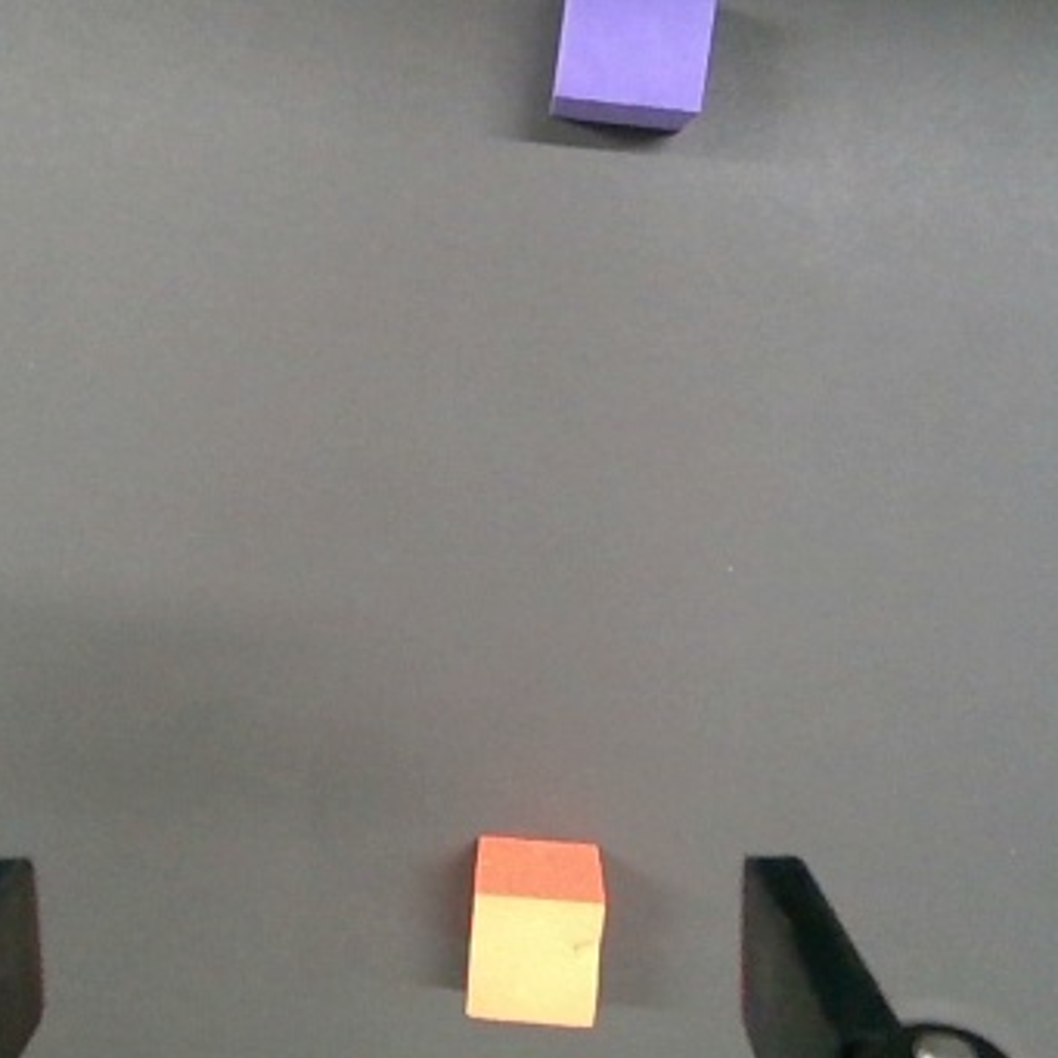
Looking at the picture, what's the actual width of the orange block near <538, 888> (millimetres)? 60
